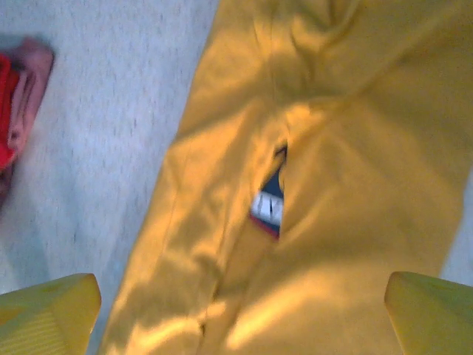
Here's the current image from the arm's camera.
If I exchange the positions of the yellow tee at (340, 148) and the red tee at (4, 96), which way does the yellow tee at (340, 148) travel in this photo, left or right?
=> Left.
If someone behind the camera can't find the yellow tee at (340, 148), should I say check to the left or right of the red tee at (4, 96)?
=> Right.
